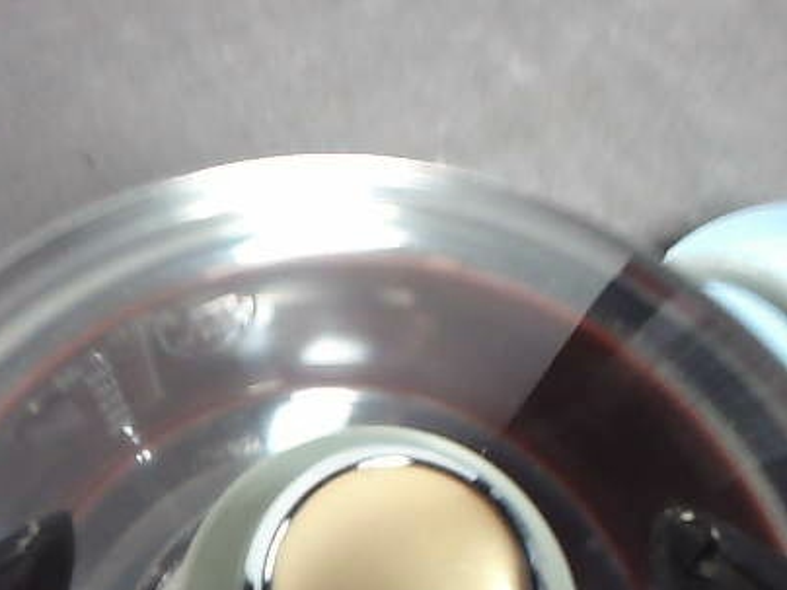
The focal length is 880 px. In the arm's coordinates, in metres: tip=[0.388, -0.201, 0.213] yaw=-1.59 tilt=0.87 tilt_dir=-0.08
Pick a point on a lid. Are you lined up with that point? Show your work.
Lid: pixel (246, 351)
Spot straight below the gripper: (365, 544)
Offset right in the image: about -0.028 m
Offset up in the image: about 0.083 m
Image right, in the arm's axes = (cos(yaw), sin(yaw)) = (cos(-1.59), sin(-1.59)) = (-0.019, -1.000)
Image up, in the arm's axes = (-sin(yaw), cos(yaw)) = (1.000, -0.019)
Move = offset right * image right + offset up * image up = -0.028 * (-0.019, -1.000) + 0.083 * (1.000, -0.019) = (0.084, 0.026) m
Target = tip + move = (0.388, -0.201) + (0.084, 0.026) = (0.472, -0.175) m
Distance to move = sqrt(0.084^2 + 0.026^2) = 0.088 m
Lined up (within 0.02 m)? 0.088 >= 0.02, so no
